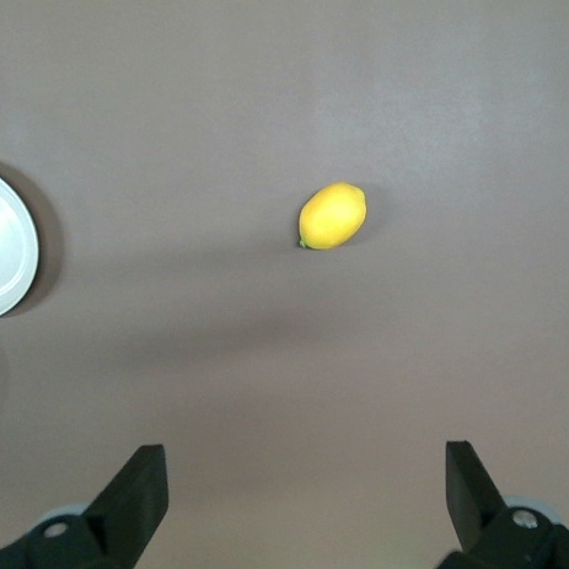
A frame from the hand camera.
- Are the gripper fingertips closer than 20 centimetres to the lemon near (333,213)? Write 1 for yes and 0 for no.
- 0
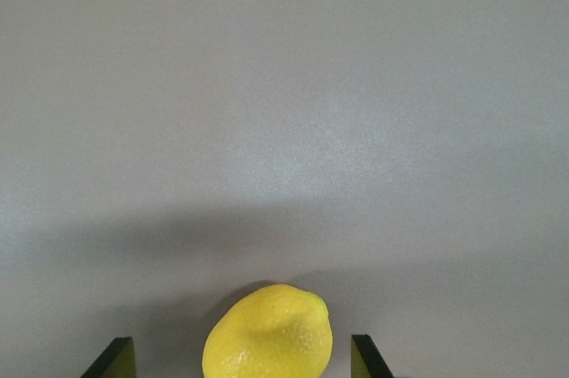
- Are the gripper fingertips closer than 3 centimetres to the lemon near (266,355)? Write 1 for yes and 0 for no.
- 0
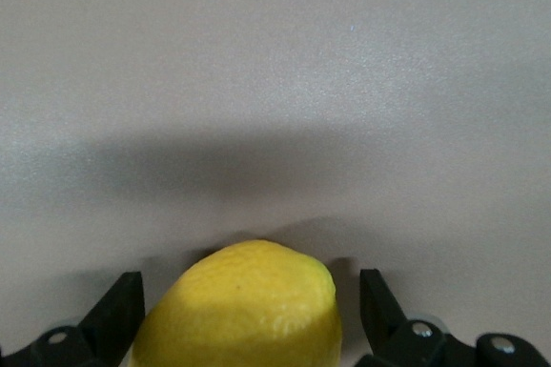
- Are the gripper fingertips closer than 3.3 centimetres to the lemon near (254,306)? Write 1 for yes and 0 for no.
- 0
